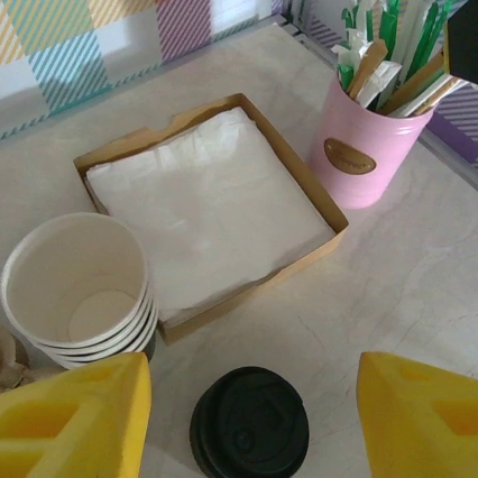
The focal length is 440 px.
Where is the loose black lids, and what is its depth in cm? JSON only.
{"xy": [235, 438], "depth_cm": 32.1}
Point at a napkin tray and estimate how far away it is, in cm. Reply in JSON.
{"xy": [256, 291], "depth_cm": 43.2}
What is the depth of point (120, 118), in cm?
56.8
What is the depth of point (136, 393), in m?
0.084
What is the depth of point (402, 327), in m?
0.455
